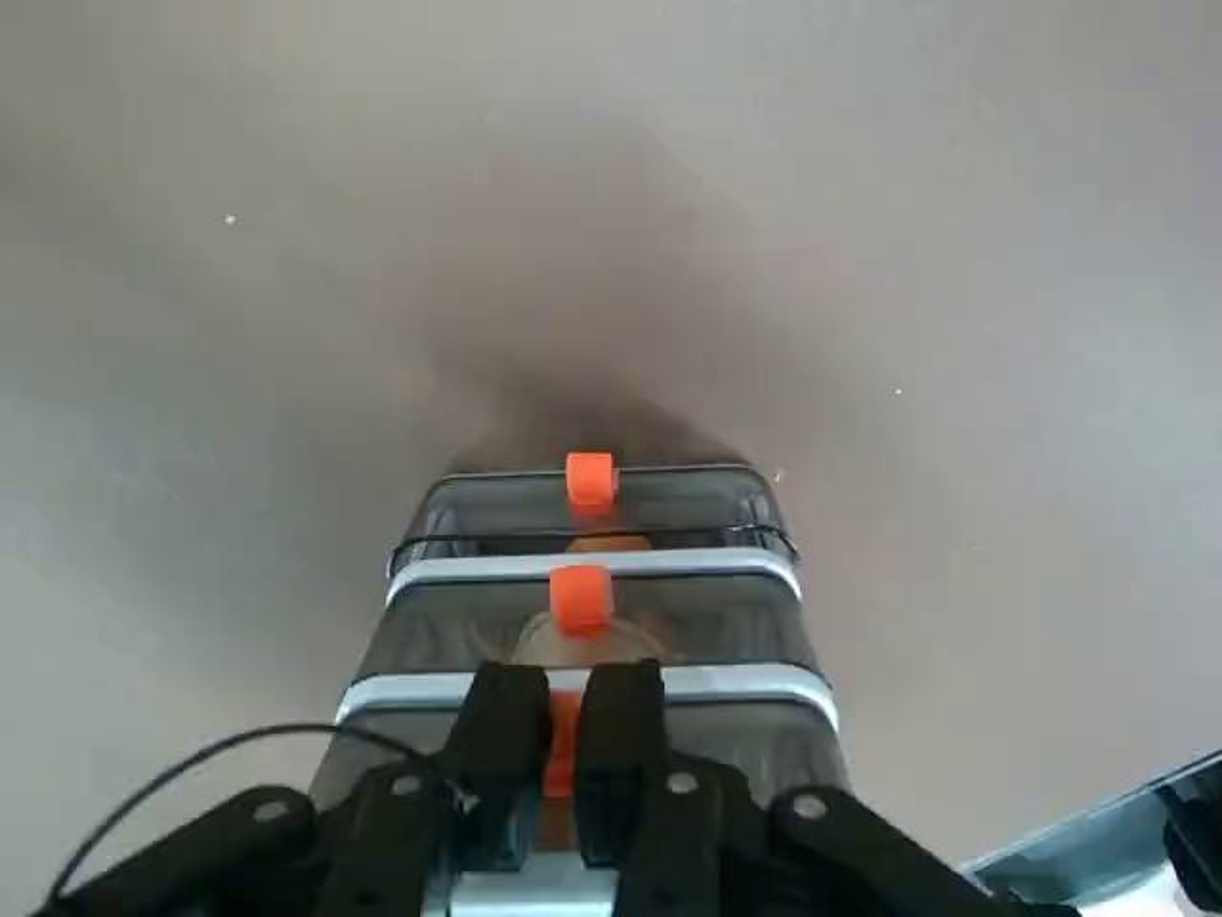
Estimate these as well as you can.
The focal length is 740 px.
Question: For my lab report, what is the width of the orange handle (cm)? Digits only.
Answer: 1.7

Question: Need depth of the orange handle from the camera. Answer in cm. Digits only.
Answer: 20.2

